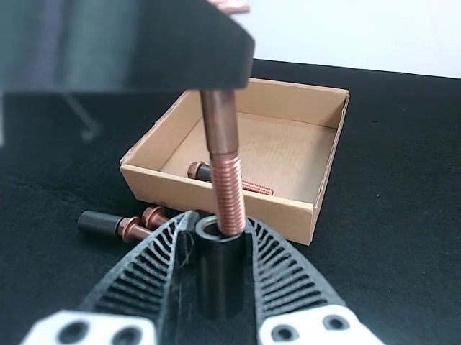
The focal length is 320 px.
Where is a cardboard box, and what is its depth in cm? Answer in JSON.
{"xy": [290, 122], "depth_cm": 35.0}
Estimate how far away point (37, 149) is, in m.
0.351
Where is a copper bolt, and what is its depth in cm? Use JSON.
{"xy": [153, 217], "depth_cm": 25.4}
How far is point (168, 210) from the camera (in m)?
0.273
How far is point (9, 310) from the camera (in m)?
0.221
